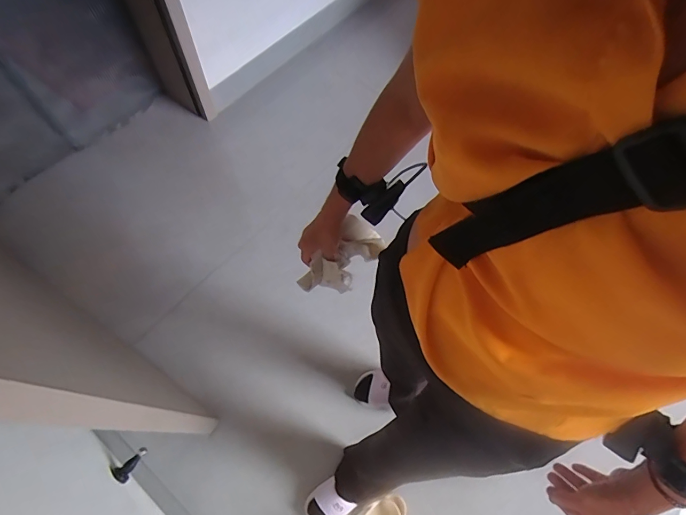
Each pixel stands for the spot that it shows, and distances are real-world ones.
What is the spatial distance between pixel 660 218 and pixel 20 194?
1786 millimetres

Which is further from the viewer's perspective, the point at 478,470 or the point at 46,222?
the point at 46,222

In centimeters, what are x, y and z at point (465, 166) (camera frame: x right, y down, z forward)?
(7.0, -5.2, 23.3)

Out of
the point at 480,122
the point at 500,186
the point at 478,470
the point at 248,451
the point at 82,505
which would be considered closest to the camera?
the point at 480,122

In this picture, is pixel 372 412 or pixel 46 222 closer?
pixel 372 412

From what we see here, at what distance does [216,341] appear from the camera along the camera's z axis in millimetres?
1215

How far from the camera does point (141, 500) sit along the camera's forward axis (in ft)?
3.070

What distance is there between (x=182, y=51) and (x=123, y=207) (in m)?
0.640

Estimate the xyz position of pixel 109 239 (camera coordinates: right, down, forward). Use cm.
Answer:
(-85.4, -6.7, 148.1)

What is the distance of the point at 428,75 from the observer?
9.77 inches

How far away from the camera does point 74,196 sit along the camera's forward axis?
4.866 ft

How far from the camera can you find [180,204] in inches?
65.01

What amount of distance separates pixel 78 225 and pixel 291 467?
1111mm

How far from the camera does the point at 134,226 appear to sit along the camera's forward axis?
5.054 ft

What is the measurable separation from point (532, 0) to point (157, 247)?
1.622 metres

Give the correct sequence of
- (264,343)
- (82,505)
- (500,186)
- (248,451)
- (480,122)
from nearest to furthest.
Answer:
(480,122), (500,186), (82,505), (248,451), (264,343)

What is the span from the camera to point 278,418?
1.152 m

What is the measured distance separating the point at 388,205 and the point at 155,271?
4.106 feet

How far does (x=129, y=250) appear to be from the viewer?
4.970ft

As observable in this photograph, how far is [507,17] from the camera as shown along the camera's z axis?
19.8cm

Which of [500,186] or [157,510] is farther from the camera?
[157,510]

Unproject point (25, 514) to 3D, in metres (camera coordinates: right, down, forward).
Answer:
(-0.619, 0.501, 0.791)

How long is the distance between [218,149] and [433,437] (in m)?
1.507
